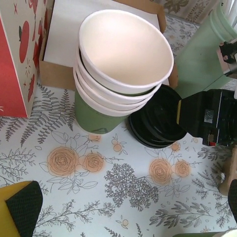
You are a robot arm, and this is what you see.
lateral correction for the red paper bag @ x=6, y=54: Left.
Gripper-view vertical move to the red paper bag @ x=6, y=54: Up.
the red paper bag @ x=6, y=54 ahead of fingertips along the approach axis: 9.6 cm.
